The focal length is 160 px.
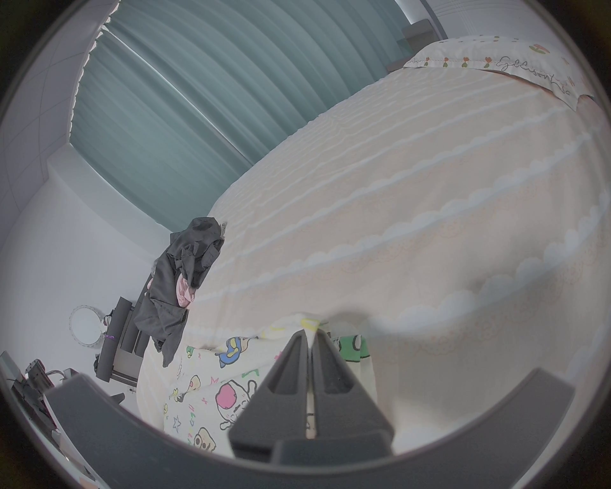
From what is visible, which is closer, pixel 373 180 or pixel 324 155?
pixel 373 180

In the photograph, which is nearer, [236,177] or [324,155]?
[324,155]

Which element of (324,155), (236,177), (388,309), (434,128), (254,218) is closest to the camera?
(388,309)

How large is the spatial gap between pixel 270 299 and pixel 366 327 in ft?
0.39

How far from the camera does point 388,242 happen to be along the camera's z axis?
0.446 ft

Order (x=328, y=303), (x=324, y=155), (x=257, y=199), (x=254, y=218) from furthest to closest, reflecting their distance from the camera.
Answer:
1. (x=257, y=199)
2. (x=254, y=218)
3. (x=324, y=155)
4. (x=328, y=303)

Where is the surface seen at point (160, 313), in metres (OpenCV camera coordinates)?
(-0.385, 0.181, 0.331)

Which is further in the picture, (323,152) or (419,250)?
(323,152)

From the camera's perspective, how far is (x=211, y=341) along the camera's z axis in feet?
0.72

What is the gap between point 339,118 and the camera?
48.1 centimetres

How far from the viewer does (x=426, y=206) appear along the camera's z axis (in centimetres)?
12.9

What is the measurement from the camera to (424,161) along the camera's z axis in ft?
0.51

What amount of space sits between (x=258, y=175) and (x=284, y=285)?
0.65m

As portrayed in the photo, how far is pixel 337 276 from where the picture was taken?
15.0cm

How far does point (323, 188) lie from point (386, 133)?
0.16 metres

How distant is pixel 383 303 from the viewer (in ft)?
0.36

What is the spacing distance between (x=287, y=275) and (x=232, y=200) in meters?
0.68

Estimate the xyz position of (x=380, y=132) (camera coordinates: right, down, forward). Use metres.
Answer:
(0.141, -0.210, 0.256)

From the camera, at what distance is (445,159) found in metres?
0.14

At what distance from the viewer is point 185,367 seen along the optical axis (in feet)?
0.53

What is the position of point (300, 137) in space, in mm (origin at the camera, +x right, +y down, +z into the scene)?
(-20, -489, 668)

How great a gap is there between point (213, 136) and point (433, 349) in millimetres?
1639

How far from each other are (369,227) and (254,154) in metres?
1.41
